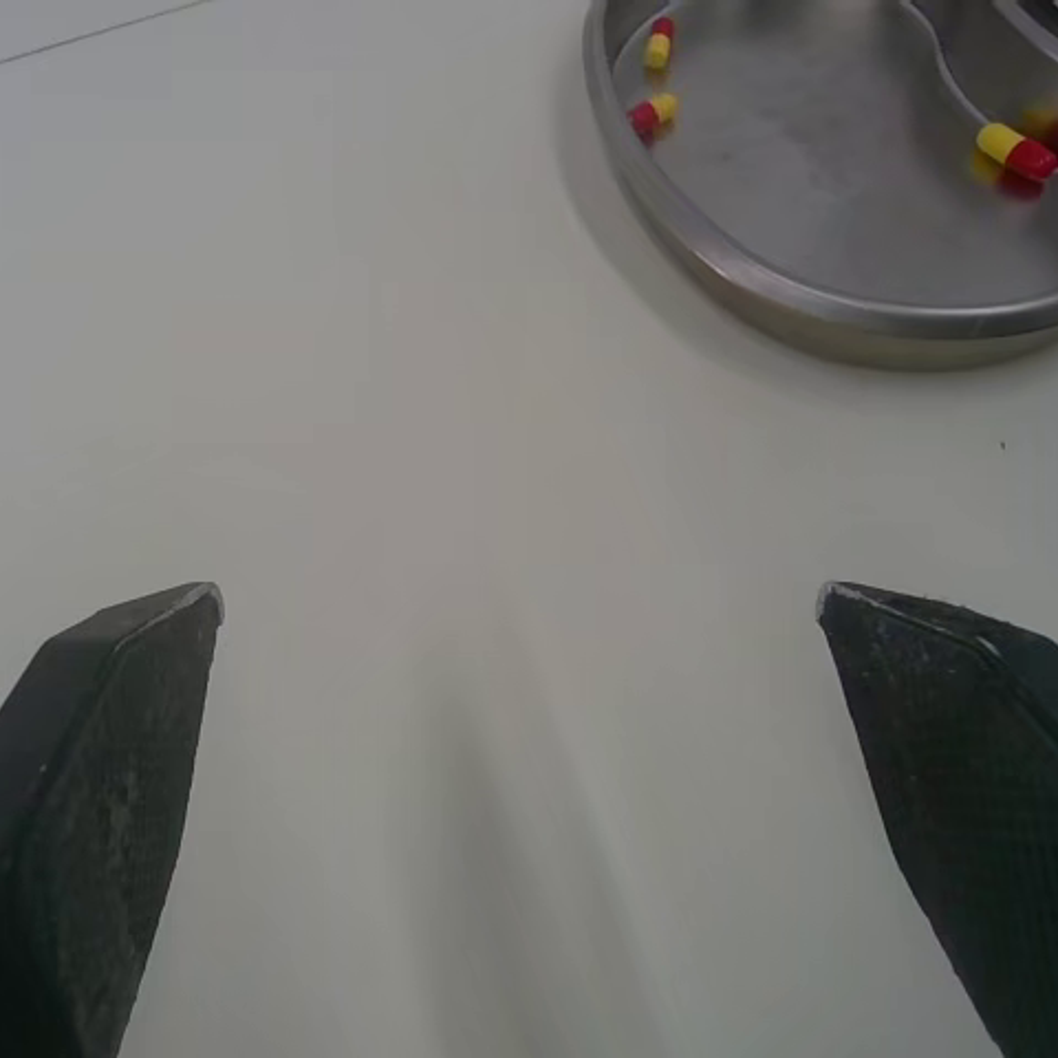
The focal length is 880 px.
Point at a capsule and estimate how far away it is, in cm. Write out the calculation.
Pixel: (1010, 148)
Endpoints: (979, 132), (1051, 171)
Size in the image = √((1051 − 979)² + (171 − 132)²) = 82 px
True size ≈ 2.1 cm
Depth = focal length × true size ÷ size in the image = 880 × 2.1 ÷ 82 = 22.5 cm
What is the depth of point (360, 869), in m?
0.168
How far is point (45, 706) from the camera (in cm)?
6.5
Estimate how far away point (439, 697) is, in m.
0.184
